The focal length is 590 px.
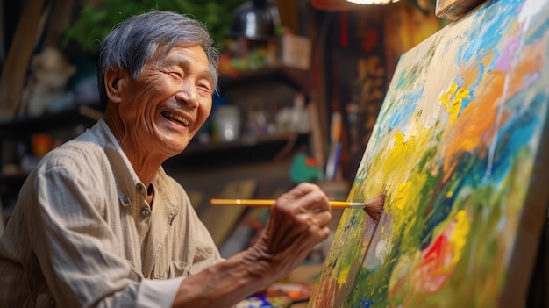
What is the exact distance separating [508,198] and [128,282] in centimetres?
71

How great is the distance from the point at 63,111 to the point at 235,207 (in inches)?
62.0

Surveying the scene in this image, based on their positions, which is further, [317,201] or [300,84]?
[300,84]

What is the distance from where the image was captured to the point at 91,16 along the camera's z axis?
422 centimetres

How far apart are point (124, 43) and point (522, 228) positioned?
1040mm

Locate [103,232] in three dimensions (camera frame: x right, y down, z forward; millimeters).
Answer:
(-344, 157, 1186)

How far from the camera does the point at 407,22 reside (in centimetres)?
356

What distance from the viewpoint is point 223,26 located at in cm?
394

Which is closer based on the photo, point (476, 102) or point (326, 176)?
point (476, 102)

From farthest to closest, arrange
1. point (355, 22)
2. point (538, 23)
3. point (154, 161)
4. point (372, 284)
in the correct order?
1. point (355, 22)
2. point (154, 161)
3. point (372, 284)
4. point (538, 23)

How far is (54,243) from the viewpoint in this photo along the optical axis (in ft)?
3.80

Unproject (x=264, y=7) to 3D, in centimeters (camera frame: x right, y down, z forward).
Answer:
(-6, -89, 358)

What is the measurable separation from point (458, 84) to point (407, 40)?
8.16ft

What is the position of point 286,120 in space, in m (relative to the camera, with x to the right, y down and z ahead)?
(0.08, -0.22, 3.92)

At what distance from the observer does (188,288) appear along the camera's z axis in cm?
112

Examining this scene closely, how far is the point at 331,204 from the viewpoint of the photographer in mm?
1213

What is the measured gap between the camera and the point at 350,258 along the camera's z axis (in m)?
1.41

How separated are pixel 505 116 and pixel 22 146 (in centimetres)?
453

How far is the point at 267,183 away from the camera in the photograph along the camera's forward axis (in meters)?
4.14

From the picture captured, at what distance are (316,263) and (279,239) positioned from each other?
2474 mm

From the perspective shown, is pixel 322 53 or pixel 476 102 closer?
pixel 476 102

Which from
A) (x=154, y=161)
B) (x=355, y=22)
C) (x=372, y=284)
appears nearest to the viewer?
(x=372, y=284)

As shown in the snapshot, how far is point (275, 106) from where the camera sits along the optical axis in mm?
4074
